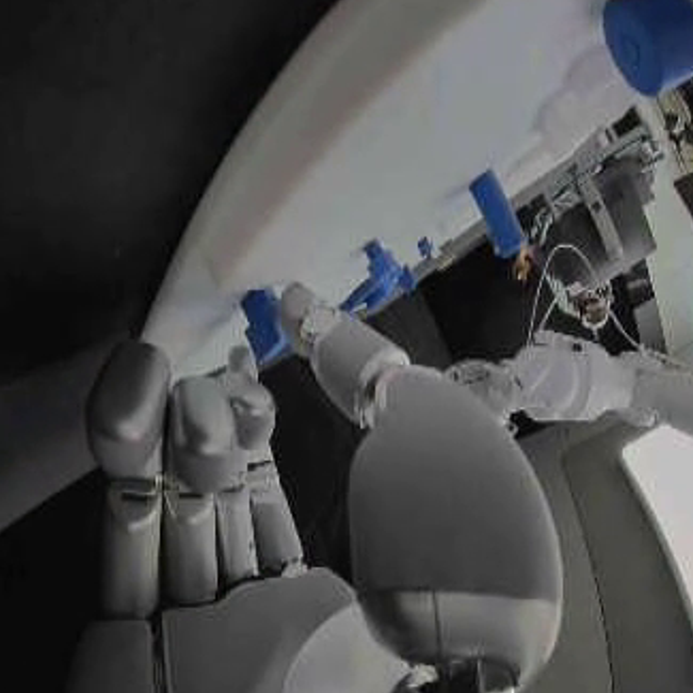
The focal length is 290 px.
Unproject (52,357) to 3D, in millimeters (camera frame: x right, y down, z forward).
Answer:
(-99, -2, 65)

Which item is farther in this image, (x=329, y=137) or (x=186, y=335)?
(x=186, y=335)

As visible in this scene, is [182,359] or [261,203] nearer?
[261,203]

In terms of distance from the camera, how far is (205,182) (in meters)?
0.07

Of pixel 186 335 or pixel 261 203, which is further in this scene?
pixel 186 335

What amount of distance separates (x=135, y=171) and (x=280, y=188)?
34 millimetres

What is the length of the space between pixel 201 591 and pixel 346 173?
4.23 inches

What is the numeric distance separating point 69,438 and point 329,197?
0.562ft

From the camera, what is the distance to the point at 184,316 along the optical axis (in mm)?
106

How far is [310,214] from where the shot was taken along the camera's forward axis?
76 millimetres

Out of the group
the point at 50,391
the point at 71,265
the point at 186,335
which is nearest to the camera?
the point at 71,265

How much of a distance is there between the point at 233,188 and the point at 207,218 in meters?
0.01

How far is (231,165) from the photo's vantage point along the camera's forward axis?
0.211 ft

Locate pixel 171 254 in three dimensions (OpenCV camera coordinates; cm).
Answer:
(-5.6, -2.6, 8.2)

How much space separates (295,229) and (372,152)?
0.03 meters

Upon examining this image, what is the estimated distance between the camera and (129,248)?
0.216 ft

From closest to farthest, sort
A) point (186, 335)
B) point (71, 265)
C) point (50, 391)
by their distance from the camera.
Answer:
point (71, 265)
point (50, 391)
point (186, 335)

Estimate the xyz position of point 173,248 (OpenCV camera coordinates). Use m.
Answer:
(-0.054, -0.027, 0.081)

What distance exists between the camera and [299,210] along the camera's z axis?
0.234ft

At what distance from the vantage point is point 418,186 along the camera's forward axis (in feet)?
0.35

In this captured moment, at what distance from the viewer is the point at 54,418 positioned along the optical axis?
87 mm

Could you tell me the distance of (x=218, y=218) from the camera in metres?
0.07

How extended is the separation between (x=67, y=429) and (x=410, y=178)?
187 mm
